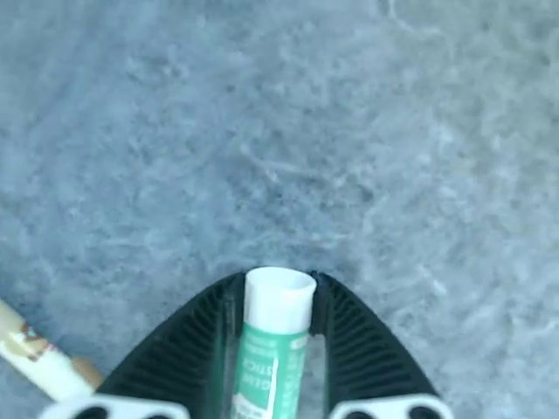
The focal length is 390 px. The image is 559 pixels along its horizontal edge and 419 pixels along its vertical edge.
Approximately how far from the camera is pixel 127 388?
0.261 ft

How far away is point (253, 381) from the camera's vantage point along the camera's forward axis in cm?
10.9

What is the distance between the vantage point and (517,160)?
113 millimetres

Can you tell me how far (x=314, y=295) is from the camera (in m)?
0.11

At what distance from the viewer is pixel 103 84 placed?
113mm

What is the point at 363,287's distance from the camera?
4.70 inches

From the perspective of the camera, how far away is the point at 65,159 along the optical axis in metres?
0.12

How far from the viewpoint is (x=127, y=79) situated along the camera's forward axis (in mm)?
112

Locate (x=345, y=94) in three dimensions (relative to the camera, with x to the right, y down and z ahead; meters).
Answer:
(0.016, -0.033, 0.112)

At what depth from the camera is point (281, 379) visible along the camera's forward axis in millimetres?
108

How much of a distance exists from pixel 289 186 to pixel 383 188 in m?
0.03

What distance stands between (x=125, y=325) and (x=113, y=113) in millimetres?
65

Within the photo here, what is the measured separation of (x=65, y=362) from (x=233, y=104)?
0.302 feet

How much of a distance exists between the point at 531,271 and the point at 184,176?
107mm

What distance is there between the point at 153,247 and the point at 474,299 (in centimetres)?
9.9

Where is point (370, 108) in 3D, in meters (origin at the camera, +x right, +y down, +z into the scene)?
(0.023, -0.029, 0.112)

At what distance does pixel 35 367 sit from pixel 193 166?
0.07m

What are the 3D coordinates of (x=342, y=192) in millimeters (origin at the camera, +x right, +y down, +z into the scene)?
(16, -5, 115)
